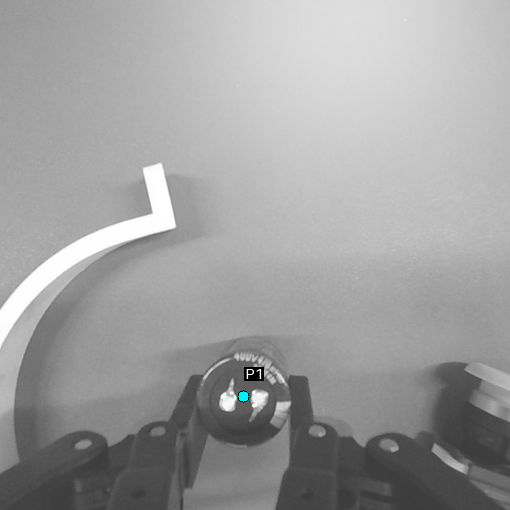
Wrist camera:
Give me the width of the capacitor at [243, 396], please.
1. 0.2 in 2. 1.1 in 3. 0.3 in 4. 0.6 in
2
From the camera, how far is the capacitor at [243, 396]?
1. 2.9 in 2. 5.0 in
2
